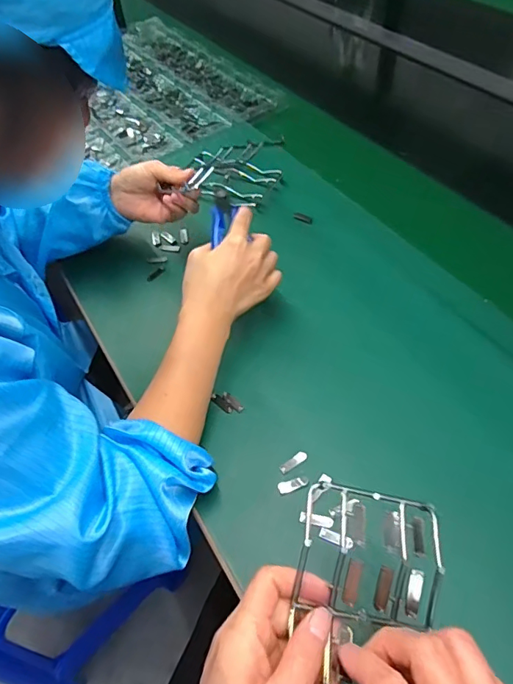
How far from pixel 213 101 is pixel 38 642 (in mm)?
1133

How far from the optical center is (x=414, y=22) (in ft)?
4.665

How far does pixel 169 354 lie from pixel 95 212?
0.785 feet

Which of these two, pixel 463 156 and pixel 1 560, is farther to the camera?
pixel 463 156

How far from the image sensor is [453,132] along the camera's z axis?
1.654 meters

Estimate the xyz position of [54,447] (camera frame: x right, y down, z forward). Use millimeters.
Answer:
(-149, 77, 348)

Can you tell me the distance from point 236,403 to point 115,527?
16.7cm

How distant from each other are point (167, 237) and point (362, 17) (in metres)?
1.685

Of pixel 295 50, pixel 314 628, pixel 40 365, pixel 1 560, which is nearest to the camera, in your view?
pixel 314 628

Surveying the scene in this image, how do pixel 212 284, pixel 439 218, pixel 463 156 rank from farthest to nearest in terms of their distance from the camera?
pixel 463 156
pixel 439 218
pixel 212 284

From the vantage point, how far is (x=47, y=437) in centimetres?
34.5

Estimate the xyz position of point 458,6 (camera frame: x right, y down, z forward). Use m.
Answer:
(0.577, -0.960, 1.355)

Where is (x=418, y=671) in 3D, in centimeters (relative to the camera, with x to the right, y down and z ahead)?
(8.0, 16.3, 23.4)

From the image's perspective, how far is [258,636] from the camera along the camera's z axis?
0.260 m

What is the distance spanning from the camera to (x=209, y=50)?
98.5 centimetres

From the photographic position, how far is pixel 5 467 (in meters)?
0.318

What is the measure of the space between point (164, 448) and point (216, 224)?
0.807 ft

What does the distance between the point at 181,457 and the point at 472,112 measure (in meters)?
1.710

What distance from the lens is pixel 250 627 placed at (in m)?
0.261

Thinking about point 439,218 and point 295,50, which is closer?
point 439,218

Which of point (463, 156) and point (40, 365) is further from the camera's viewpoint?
point (463, 156)

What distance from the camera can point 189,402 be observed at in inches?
17.21

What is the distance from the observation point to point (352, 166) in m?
0.745
